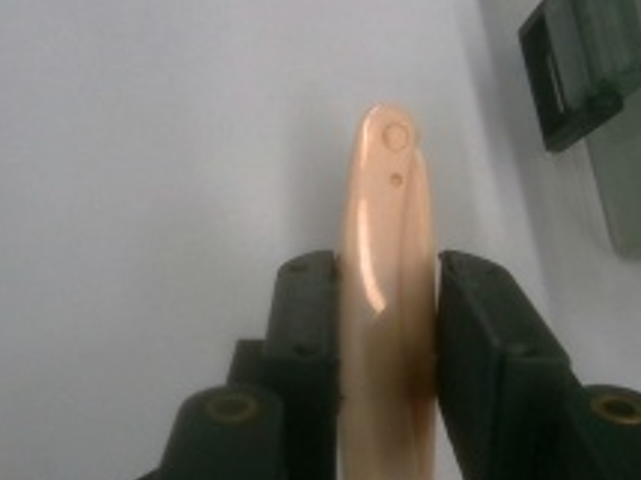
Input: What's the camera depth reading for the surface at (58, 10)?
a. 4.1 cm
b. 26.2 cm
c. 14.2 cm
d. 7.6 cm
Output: c.
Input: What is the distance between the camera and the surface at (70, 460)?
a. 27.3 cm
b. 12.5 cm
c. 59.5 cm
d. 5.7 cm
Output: b.
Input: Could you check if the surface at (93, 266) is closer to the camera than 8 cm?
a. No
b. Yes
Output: a.
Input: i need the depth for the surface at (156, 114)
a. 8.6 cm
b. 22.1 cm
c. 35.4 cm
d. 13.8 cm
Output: d.
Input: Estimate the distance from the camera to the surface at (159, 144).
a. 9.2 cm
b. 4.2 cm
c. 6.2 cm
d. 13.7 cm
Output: d.
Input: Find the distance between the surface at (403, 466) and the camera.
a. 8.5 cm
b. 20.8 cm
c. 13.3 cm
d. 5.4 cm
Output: a.
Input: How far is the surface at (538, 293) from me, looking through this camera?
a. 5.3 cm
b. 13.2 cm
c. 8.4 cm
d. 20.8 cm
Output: b.
